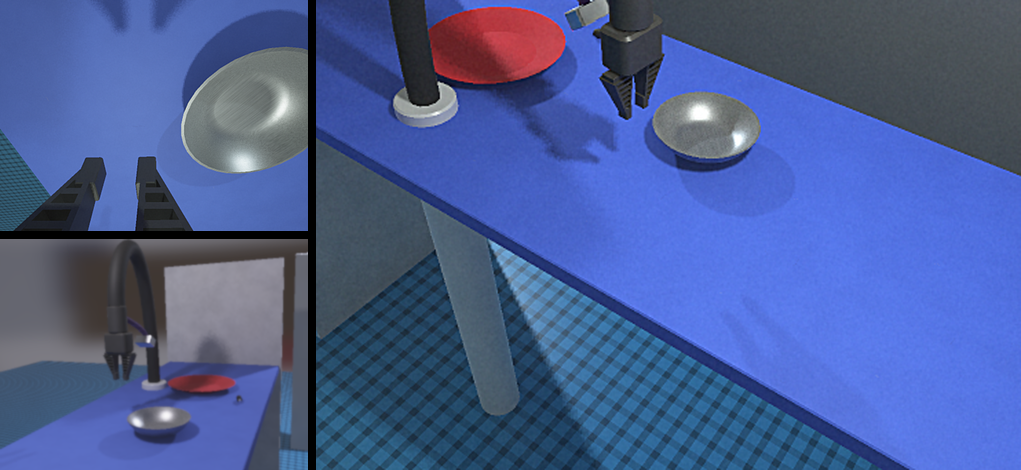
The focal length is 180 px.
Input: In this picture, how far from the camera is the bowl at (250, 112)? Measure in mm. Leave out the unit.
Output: 221
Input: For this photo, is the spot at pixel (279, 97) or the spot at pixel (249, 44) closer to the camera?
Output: spot at pixel (249, 44)
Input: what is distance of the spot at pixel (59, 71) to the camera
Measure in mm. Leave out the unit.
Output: 193
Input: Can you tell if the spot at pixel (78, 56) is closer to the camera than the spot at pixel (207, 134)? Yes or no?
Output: yes
